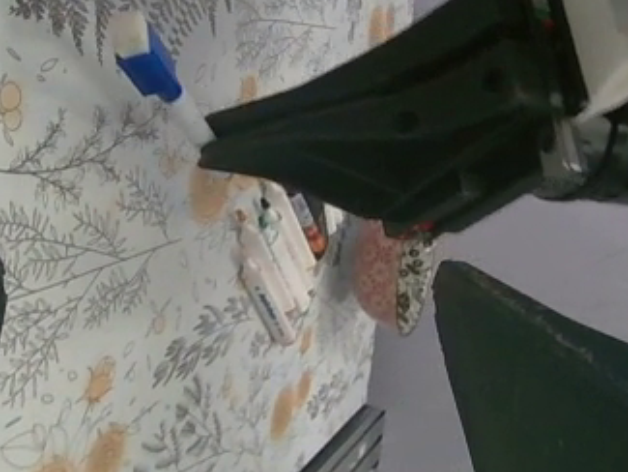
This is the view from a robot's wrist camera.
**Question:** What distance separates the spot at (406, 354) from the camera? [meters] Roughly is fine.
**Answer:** 0.80 meters

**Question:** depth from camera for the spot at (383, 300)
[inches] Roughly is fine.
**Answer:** 22 inches

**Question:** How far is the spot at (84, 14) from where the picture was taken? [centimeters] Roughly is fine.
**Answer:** 27 centimeters

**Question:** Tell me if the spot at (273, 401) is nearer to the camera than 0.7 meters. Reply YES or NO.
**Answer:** YES

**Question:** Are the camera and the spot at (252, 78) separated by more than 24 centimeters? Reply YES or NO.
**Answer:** YES

